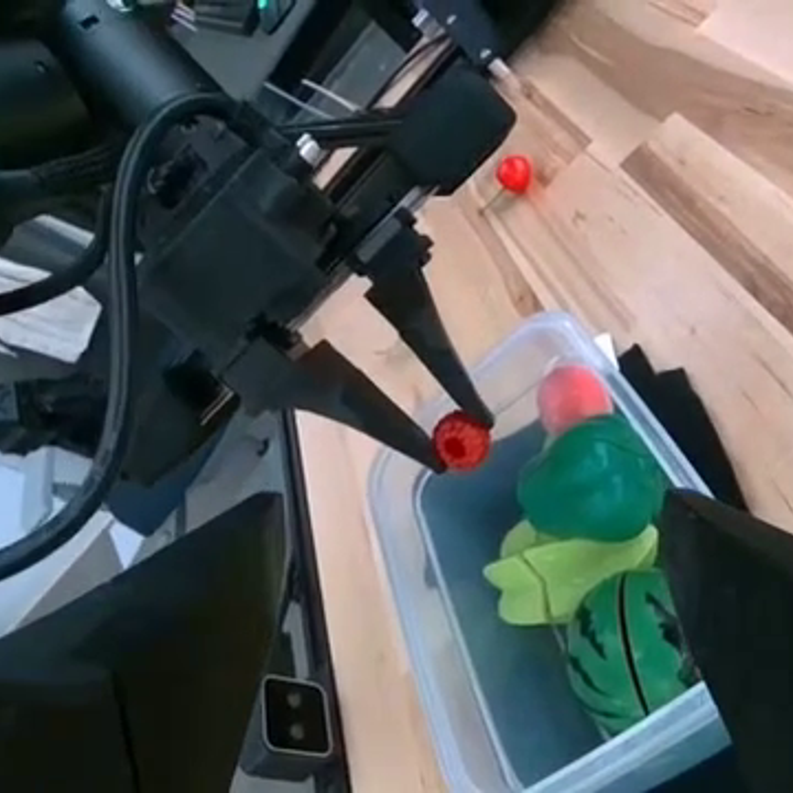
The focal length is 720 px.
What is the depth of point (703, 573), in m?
0.093
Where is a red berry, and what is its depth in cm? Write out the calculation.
Position in the image: (461, 439)
Endpoints: (437, 429), (484, 457)
Size in pixels = sqrt((484 - 437)**2 + (457 - 429)**2) = 55 px
Real size ~ 2.1 cm
Distance = focal length * real size / size in pixels = 720 * 2.1 / 55 = 27.5 cm
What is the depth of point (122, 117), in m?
0.202
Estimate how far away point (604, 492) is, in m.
0.255
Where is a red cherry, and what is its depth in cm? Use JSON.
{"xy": [516, 168], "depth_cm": 48.7}
